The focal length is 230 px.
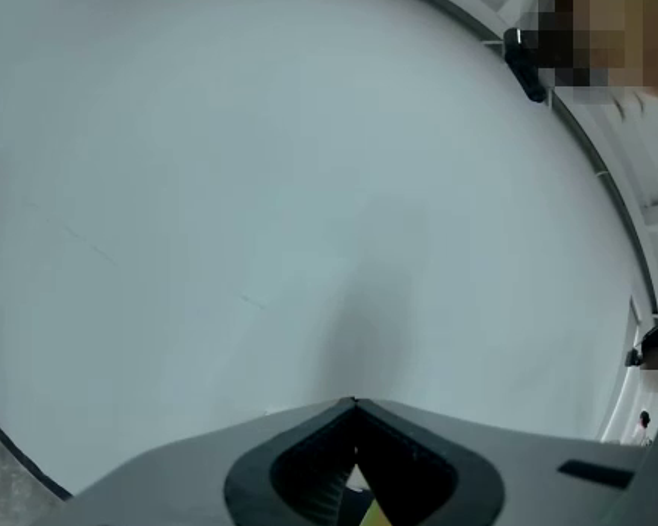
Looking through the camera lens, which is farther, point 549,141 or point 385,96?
point 549,141

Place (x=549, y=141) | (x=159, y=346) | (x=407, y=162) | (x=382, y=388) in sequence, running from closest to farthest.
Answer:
(x=159, y=346)
(x=382, y=388)
(x=407, y=162)
(x=549, y=141)

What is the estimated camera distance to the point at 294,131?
1.815 ft

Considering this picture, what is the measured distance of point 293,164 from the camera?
54.2 cm

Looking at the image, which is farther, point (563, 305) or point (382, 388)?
point (563, 305)

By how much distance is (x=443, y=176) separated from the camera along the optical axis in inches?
24.59

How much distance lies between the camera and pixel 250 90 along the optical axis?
545 millimetres

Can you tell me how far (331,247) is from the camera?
0.534 metres

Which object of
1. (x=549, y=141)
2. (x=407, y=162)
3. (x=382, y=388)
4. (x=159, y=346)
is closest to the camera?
(x=159, y=346)

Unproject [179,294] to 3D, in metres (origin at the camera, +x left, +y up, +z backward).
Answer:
(0.328, -0.064, -0.458)

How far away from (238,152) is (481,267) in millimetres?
745

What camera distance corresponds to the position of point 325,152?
0.561 metres

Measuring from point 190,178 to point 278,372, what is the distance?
491 millimetres

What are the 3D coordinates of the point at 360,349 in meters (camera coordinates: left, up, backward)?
(-0.072, -0.206, -0.516)

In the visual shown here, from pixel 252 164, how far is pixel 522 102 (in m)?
1.311

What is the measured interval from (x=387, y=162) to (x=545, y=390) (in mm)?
1099

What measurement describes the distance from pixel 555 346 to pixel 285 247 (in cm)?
112.8

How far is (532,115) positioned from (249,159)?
4.427ft

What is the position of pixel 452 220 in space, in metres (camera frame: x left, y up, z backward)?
(-0.359, 0.131, -0.611)

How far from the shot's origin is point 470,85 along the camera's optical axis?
723 mm

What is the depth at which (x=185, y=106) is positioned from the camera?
1.665 feet

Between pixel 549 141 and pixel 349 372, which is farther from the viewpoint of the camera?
pixel 549 141

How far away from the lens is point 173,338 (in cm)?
44.4
